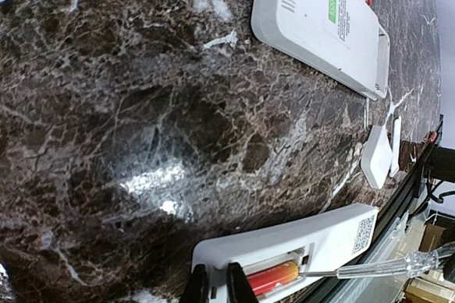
What is the red battery @ x=262, y=281's position relative to the fingertips, in the tool frame? Roughly is fine. Answer in a sentence.
Answer: Head 2 cm right, 2 cm down and 1 cm forward.
